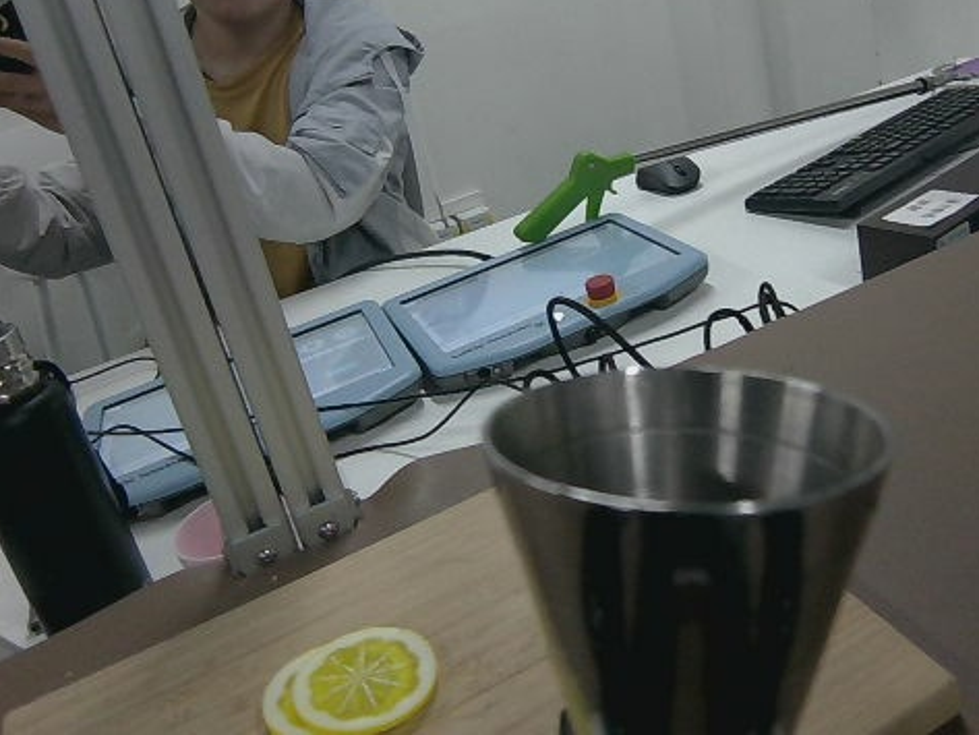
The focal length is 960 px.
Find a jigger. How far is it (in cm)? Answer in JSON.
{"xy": [688, 508], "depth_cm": 14.7}
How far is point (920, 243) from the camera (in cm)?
82.5
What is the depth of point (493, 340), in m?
0.899
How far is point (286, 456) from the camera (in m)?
0.498
